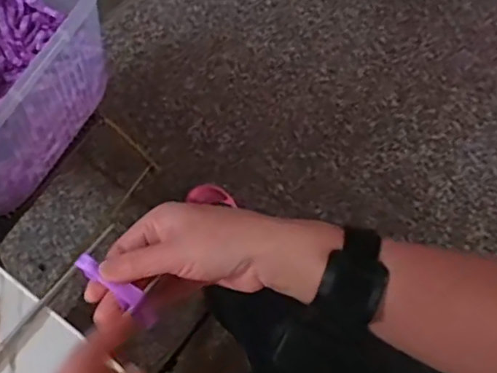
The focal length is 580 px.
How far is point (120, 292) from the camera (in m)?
0.376
